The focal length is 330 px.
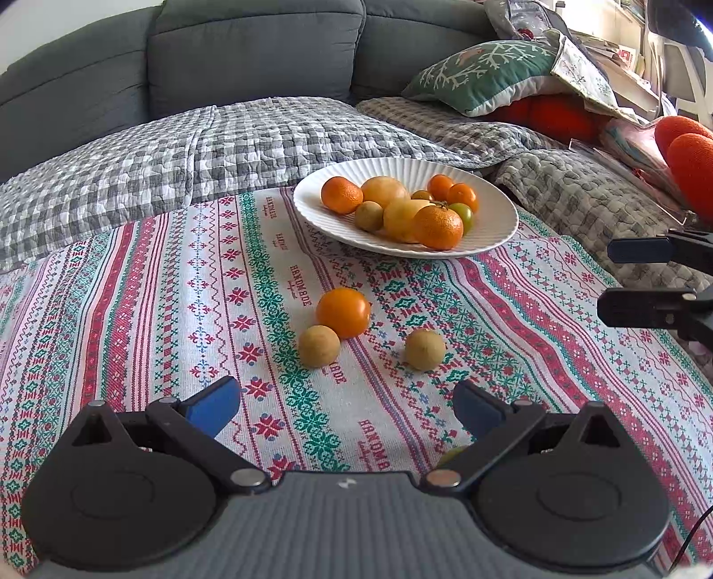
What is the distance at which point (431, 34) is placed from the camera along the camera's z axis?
72.0 centimetres

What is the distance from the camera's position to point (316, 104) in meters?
0.669

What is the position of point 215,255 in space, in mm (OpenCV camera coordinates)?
(-120, -45, 285)

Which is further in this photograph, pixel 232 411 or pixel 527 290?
pixel 527 290

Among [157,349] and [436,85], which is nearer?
[157,349]

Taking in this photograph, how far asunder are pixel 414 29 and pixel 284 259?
0.921m

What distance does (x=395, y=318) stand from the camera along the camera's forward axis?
0.776 ft

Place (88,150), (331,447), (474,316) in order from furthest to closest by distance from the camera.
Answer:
(88,150)
(474,316)
(331,447)

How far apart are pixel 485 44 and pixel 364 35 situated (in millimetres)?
384

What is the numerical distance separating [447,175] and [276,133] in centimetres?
23.5

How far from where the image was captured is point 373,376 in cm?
19.9

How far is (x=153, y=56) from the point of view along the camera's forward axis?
595mm

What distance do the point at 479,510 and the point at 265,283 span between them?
0.769 feet

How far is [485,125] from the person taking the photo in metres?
0.459

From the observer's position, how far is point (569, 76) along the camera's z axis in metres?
0.404

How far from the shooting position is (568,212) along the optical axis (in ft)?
1.104

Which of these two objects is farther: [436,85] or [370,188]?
[436,85]

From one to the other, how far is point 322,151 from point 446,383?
1.075ft

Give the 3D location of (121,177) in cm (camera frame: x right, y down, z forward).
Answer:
(-28.4, -16.1, 32.5)

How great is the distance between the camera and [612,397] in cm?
17.1

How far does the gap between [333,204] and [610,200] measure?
335 millimetres

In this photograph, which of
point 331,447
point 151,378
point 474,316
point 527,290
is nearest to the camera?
point 331,447

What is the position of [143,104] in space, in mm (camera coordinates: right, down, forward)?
(-549, -543, 651)
